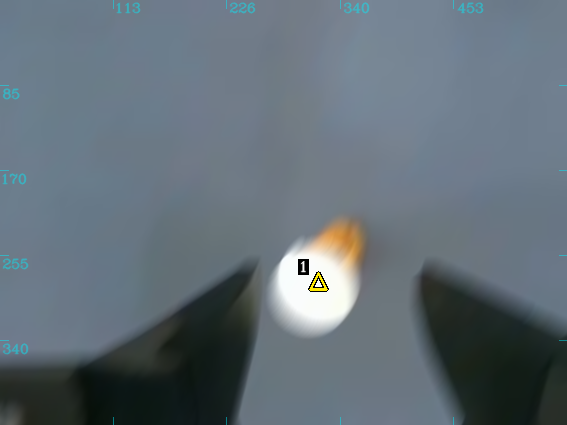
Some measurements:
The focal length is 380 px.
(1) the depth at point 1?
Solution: 5 inches
